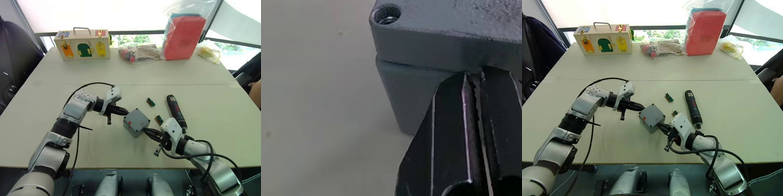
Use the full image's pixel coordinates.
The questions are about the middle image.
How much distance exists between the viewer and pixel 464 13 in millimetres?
94

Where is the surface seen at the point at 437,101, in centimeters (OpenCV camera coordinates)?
(1.1, 0.1, 9.4)

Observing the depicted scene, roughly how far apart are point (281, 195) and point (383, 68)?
56 mm

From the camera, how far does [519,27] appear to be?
3.54 inches

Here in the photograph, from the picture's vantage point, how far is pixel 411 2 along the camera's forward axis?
99 mm

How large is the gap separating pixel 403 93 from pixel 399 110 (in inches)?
0.44

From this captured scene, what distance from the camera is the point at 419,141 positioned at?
0.272 feet

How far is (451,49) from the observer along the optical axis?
9.5cm

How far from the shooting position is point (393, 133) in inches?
5.53

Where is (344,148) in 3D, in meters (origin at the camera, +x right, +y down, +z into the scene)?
(-0.016, 0.017, 0.140)

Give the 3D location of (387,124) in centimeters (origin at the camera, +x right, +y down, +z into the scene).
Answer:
(-0.1, 0.9, 14.3)

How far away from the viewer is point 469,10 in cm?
9.5

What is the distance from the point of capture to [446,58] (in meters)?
0.099

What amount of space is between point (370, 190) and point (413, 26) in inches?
2.41

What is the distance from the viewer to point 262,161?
14.0 centimetres
